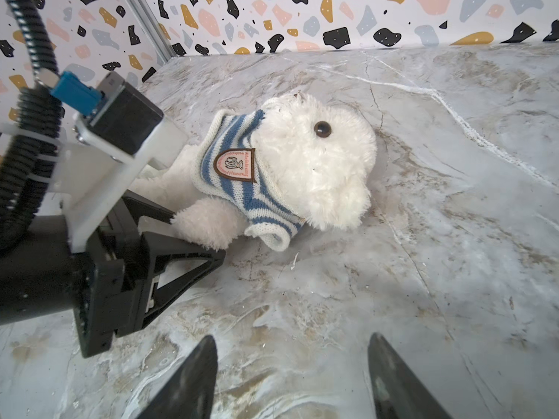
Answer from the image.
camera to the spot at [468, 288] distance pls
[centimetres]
19.5
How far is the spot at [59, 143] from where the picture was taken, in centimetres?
13.5
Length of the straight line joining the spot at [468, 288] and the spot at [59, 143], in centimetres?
28.7
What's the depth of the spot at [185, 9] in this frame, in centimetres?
62.9
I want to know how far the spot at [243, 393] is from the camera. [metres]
0.208
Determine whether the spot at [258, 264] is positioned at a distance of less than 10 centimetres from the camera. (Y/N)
N
